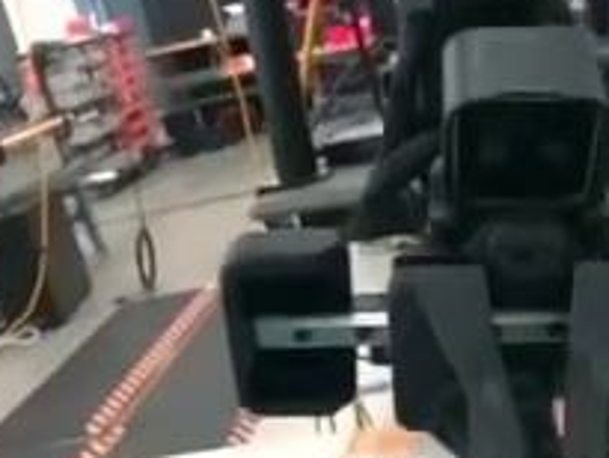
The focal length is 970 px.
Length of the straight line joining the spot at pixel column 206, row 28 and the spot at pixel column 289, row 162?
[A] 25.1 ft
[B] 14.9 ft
[B] 14.9 ft
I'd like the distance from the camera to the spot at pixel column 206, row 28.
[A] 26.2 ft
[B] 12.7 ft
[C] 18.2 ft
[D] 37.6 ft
[C] 18.2 ft
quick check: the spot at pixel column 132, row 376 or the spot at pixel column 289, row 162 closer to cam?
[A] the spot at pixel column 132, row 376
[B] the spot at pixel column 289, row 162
[B] the spot at pixel column 289, row 162
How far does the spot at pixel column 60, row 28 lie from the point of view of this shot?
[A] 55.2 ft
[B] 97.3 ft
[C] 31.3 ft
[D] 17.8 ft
[D] 17.8 ft
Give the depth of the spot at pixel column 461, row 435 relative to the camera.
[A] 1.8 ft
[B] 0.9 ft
[B] 0.9 ft
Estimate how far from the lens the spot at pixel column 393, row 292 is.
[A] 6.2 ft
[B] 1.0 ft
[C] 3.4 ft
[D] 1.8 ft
[B] 1.0 ft
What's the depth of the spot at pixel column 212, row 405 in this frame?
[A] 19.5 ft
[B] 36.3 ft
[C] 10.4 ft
[C] 10.4 ft
